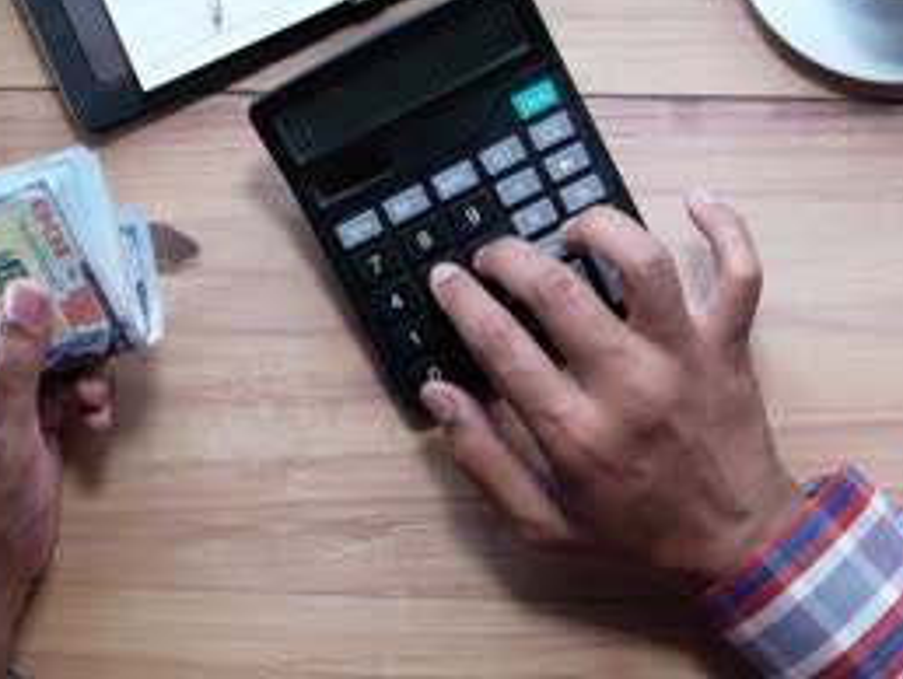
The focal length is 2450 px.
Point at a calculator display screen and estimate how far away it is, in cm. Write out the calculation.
Position in the image: (404, 78)
Opposite edges: (285, 138), (523, 22)
Size in pixels = √((523 - 285)² + (138 - 22)²) = 265 px
True size ≈ 10.6 cm
Depth = focal length · true size / size in pixels = 2450 · 10.6 / 265 = 98.0 cm
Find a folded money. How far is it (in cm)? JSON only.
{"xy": [40, 250], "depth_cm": 96.1}
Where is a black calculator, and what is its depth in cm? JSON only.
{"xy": [439, 166], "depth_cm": 98.9}
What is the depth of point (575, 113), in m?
0.992
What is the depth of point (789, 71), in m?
1.014
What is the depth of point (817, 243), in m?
1.013
